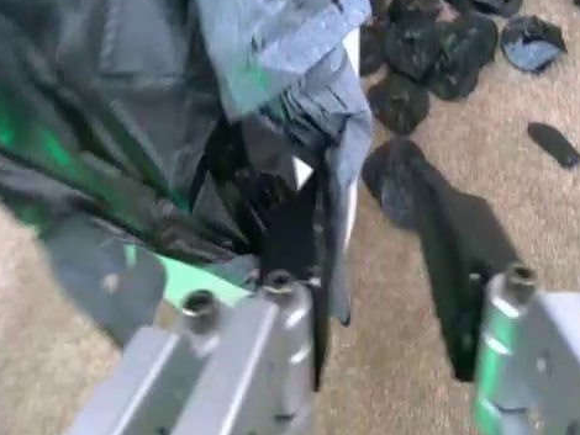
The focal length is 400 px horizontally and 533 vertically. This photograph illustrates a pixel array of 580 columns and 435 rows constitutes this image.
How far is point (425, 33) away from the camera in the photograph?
17.62 inches

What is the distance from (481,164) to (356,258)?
0.478ft

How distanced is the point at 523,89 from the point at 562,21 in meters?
0.094

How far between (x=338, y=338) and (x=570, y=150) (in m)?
0.265

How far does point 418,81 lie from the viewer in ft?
1.415

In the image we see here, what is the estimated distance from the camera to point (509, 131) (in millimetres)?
388

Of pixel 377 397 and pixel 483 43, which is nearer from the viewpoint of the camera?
pixel 377 397

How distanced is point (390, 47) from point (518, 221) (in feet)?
0.670

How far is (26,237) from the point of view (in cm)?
46.0

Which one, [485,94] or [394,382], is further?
[485,94]

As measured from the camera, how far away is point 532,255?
339 mm

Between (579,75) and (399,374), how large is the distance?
0.310 m

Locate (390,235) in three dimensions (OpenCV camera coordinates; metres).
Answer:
(0.097, 0.013, 0.378)

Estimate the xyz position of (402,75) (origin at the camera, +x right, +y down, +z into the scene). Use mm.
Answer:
(129, -121, 441)

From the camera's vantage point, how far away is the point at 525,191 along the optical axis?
361 mm

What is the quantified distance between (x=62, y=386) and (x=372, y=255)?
29.3 centimetres

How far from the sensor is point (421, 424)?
307mm

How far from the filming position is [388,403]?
1.049 ft

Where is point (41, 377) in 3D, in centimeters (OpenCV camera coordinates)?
(-22.5, 10.9, 39.1)

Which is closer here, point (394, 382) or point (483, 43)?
point (394, 382)

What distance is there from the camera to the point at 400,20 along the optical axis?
0.463 metres
